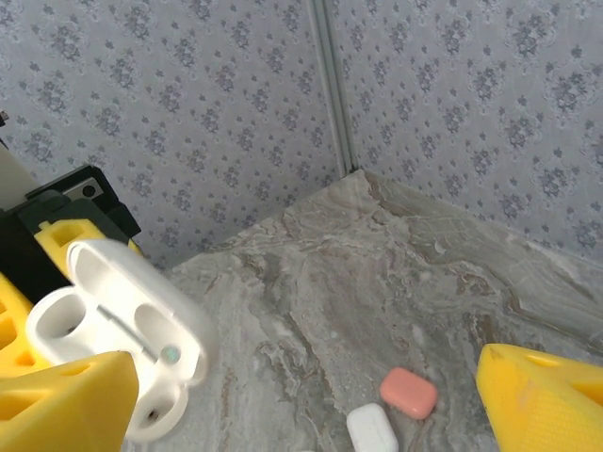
Question: How far is the closed pink case @ x=408, y=394 from where the picture was taken? A rough figure will do.
Answer: 41 cm

Question: How far is the closed white case @ x=370, y=428 from where the picture was taken? A rough figure will do.
Answer: 38 cm

Question: How far is the point at x=127, y=342 from where the picture was taken? A rough figure will do.
Answer: 11 cm

Question: How far is the point at x=329, y=212 from where the picture was taken? A rough figure will do.
Answer: 78 cm

